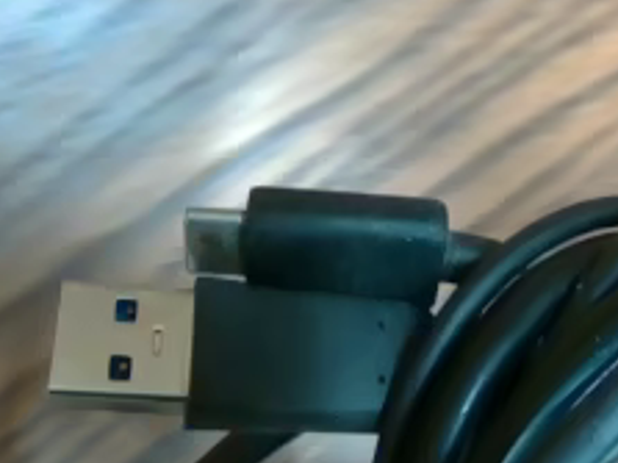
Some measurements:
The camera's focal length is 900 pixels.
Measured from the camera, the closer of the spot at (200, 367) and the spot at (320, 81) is the spot at (200, 367).
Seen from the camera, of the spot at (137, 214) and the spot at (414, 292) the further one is the spot at (137, 214).
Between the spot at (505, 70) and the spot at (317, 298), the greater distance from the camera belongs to the spot at (505, 70).
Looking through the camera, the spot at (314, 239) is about 9.7 cm away.
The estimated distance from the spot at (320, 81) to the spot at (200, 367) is 6.2 cm.
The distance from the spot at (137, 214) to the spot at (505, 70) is 6.8 cm.
